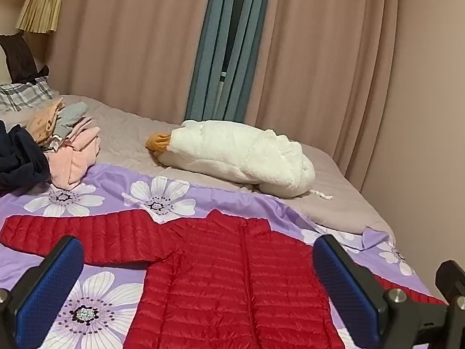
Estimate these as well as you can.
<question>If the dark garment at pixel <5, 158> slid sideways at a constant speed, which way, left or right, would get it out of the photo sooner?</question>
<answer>Left</answer>
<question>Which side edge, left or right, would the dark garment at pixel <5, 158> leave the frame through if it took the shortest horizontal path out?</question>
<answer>Left</answer>
